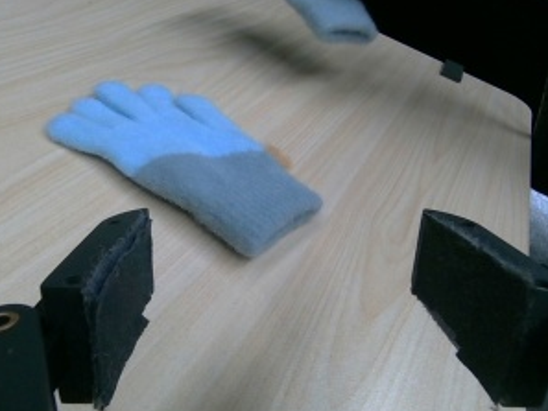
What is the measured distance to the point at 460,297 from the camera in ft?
0.28

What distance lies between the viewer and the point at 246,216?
16.7 centimetres

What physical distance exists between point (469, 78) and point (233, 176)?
33.8 centimetres

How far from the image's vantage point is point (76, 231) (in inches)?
6.21

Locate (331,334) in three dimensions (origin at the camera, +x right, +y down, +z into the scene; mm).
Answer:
(22, 51, 159)

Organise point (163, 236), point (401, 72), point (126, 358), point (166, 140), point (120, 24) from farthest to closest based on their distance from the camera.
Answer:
point (401, 72)
point (120, 24)
point (166, 140)
point (163, 236)
point (126, 358)

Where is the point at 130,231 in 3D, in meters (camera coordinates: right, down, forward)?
(-0.030, 0.005, 0.082)

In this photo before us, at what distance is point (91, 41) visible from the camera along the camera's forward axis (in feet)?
0.87

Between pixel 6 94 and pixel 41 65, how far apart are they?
0.04m

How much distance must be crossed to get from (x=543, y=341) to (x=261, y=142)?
18.6 centimetres

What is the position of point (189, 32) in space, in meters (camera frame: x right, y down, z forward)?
(-0.068, -0.138, 0.315)

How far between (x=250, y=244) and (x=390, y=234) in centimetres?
8.6

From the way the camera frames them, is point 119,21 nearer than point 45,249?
No

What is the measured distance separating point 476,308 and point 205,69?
247mm

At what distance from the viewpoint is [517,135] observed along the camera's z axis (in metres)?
0.35

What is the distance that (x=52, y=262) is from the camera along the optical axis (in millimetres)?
145

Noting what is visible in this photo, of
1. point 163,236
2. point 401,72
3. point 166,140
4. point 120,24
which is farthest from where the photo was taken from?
point 401,72

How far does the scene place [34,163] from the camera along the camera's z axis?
0.17 meters

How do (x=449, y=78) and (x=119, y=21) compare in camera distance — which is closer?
(x=119, y=21)

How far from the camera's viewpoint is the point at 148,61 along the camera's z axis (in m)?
0.27

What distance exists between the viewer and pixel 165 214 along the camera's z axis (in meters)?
0.18

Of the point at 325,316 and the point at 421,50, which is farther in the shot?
the point at 421,50

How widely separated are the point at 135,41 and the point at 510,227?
0.28 m
